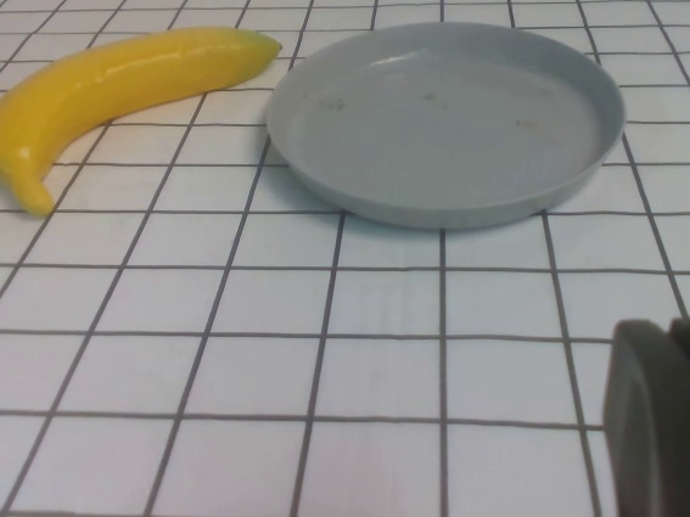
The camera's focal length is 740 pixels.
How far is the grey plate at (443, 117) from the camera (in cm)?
39.3
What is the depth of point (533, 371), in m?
0.287
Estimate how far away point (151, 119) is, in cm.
44.3
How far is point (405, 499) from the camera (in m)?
0.248
